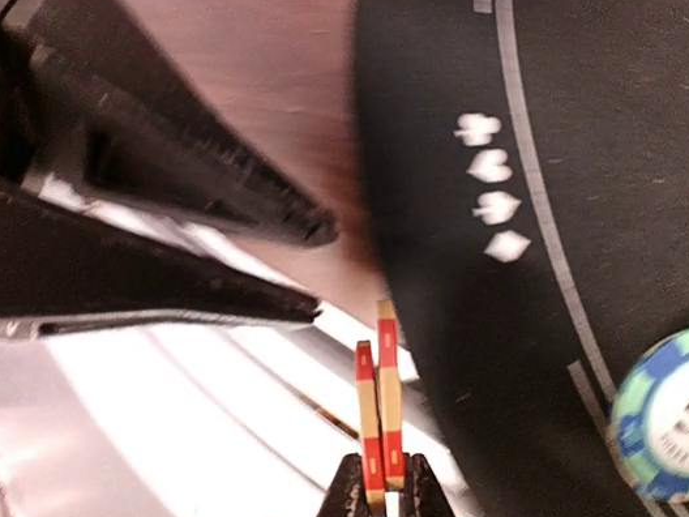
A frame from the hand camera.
[request] How far away from the viewer does the mat at (633, 120) sit in millimetres?
[reply] Roughly 91 mm.
[request] How far off is the spot at pixel (345, 206) from the spot at pixel (289, 250) in millimetres?
[reply] Roughly 26 mm.
[request] the depth at the spot at pixel (503, 441) in millimetres?
[reply] Roughly 111 mm.
[request] Could you figure out which of the spot at pixel (249, 417) and the spot at pixel (539, 317) is farther away?
[reply] The spot at pixel (249, 417).
[request] Kindly provide the distance between the mat at (633, 120) and the spot at pixel (249, 417). In millimetres, please.
[reply] Roughly 162 mm.
